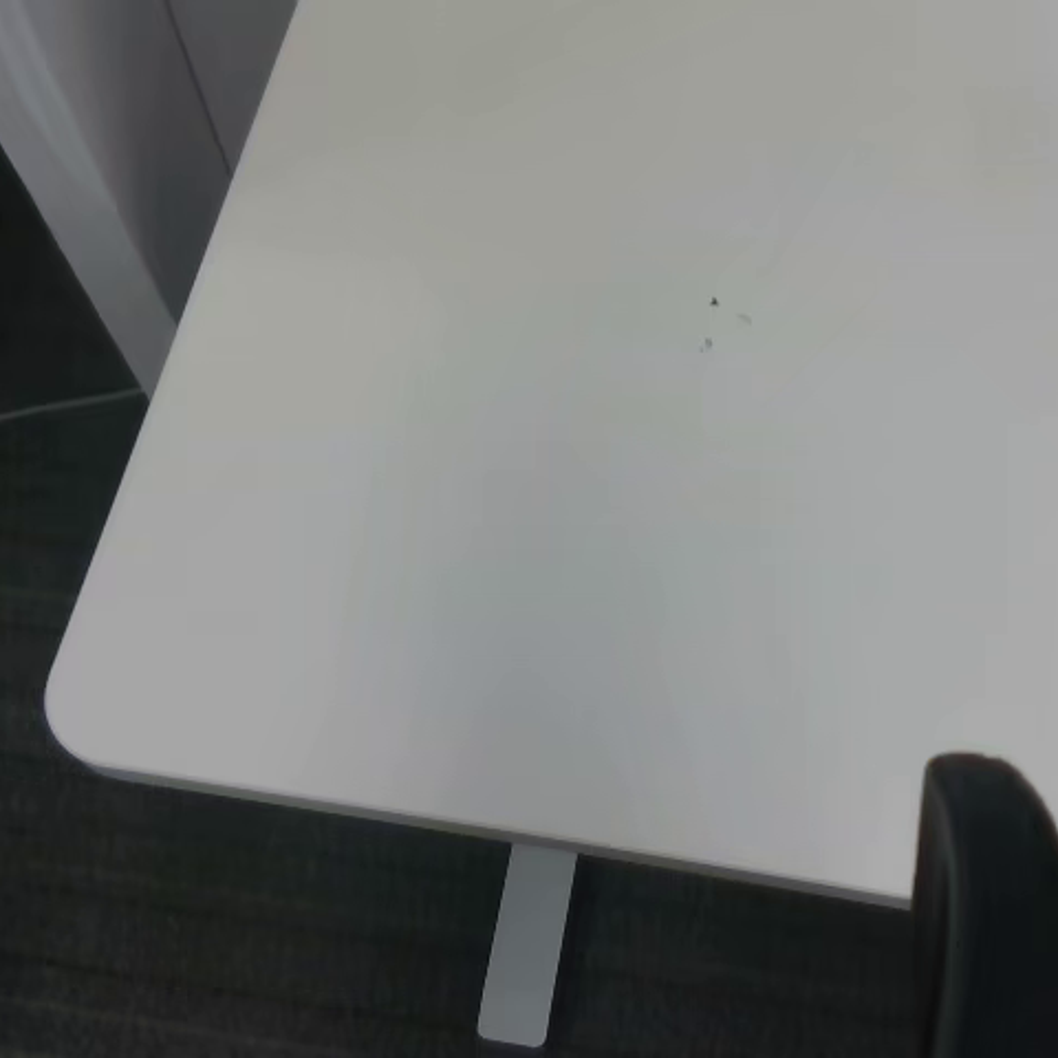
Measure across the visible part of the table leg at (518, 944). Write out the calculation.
Physical size ≈ 6.6 cm
Endpoints: (494, 940), (559, 952)
Apparent size = √((559 - 494)² + (952 - 940)²) = 66 px
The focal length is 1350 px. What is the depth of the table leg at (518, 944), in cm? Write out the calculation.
Depth = focal length × physical size / apparent size = 1350 × 6.6 / 66 = 135.0 cm
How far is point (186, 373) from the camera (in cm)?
56.0
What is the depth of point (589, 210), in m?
0.595
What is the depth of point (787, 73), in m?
0.628
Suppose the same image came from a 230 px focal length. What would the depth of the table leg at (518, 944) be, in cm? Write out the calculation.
Depth = focal length × physical size / apparent size = 230 × 6.6 / 66 = 23.0 cm
